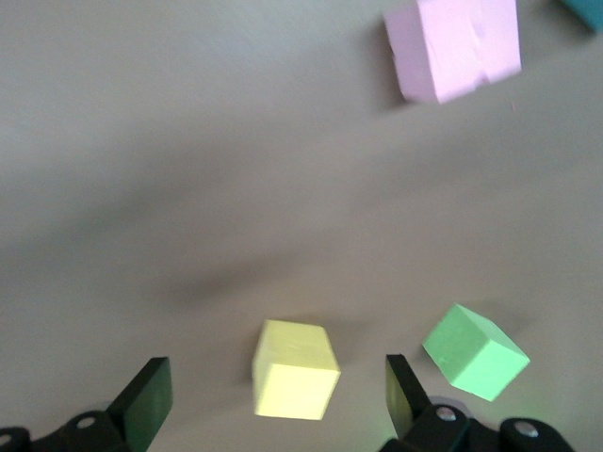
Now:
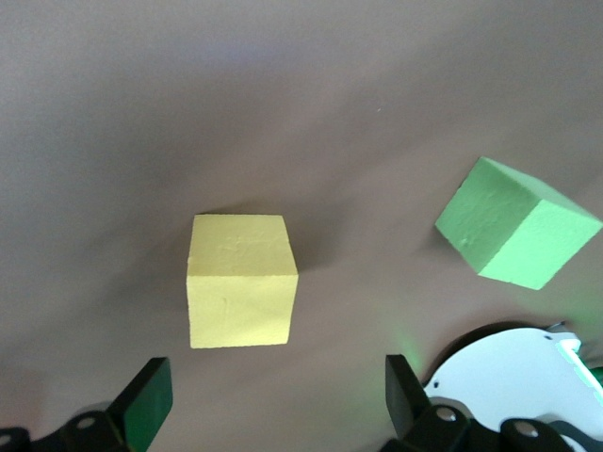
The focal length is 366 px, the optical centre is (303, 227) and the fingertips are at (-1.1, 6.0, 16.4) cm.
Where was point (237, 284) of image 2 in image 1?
[300, 373]
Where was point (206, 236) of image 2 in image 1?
[278, 336]
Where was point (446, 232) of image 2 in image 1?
[429, 351]
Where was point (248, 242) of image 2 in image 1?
[305, 344]
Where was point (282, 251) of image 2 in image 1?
[327, 353]
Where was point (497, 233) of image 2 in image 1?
[463, 357]
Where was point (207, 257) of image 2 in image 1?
[279, 351]
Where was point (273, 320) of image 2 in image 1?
[315, 401]
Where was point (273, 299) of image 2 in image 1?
[319, 386]
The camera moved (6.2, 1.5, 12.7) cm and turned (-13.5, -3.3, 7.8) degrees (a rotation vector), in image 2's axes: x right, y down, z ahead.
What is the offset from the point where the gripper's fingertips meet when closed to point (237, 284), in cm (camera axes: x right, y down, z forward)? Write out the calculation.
Match in image 1: (300, 373)
Lens distortion: small
With the camera's turn undone = (300, 373) rotated by (13.5, 3.3, -7.8) degrees = (334, 278)
Disparity in x = 334 - 237 = 97 px
Pixels from centre = 334 - 303 = 31 px
Depth = (focal length * move right - pixels from centre * move ahead) / disparity = (366 * 6.2 - 31 * 12.7) / 97 = (2269.2 - 393.7) / 97 = 1875.5 / 97 = 19.3 cm
Right of the camera = (x - centre x) * depth / focal length = (237 - 303) * 19.3 / 366 = -3.5 cm
Down from the camera = (y - centre y) * depth / focal length = (284 - 227) * 19.3 / 366 = 3.0 cm
Offset = (right, down, depth) - fingertips = (-3.5, 3.0, 19.3) - (-1.1, 6.0, 16.4) = (-2.4, -3.0, 2.9) cm
If I closed now, would that point be between the fingertips? no
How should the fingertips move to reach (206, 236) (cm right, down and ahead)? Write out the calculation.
Match in image 1: (278, 336)
Lens distortion: small
With the camera's turn undone = (278, 336) rotated by (13.5, 3.3, -7.8) degrees = (308, 248)
Disparity in x = 308 - 206 = 102 px
Pixels from centre = 308 - 303 = 5 px
Depth = (focal length * move right - pixels from centre * move ahead) / disparity = (366 * 6.2 - 5 * 12.7) / 102 = (2269.2 - 63.5) / 102 = 2205.7 / 102 = 21.6 cm
Right of the camera = (x - centre x) * depth / focal length = (206 - 303) * 21.6 / 366 = -5.7 cm
Down from the camera = (y - centre y) * depth / focal length = (236 - 227) * 21.6 / 366 = 0.5 cm
Offset = (right, down, depth) - fingertips = (-5.7, 0.5, 21.6) - (-1.1, 6.0, 16.4) = (-4.6, -5.5, 5.2) cm
If I closed now, would that point be between the fingertips? no
